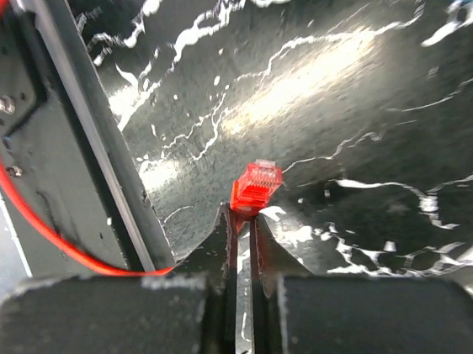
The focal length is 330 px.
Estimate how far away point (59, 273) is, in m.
0.268
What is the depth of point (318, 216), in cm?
16.3
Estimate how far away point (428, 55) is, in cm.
13.2
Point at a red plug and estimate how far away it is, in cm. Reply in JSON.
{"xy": [261, 178], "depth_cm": 10.8}
